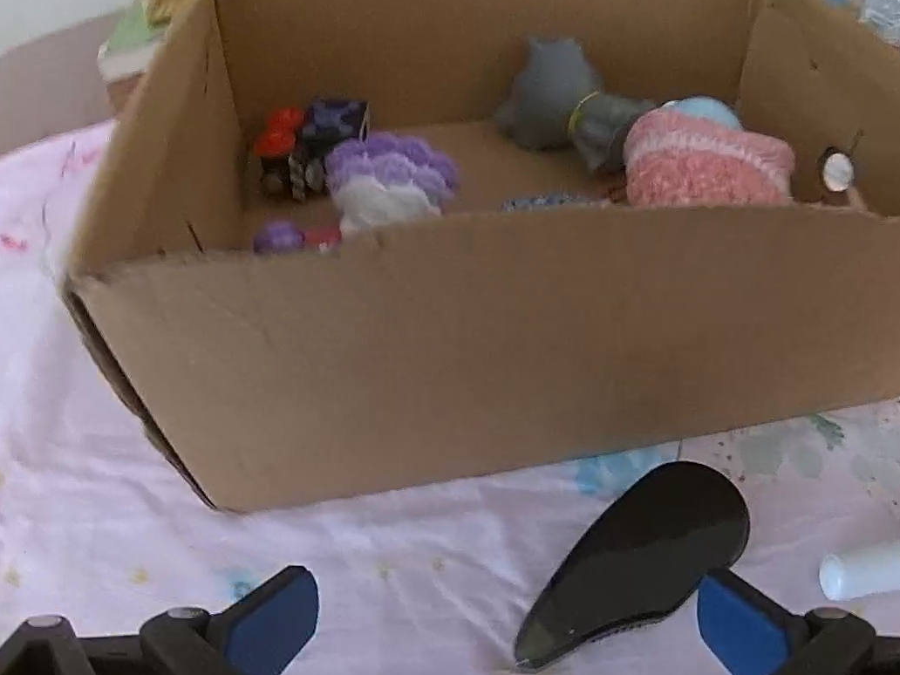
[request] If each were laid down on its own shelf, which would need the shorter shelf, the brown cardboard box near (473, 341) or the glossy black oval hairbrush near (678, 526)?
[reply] The glossy black oval hairbrush.
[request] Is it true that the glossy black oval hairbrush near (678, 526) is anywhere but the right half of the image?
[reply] No.
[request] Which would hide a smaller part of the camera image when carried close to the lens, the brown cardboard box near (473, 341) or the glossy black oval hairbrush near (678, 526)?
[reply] The glossy black oval hairbrush.
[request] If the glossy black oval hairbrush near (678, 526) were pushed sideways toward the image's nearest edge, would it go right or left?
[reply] Right.
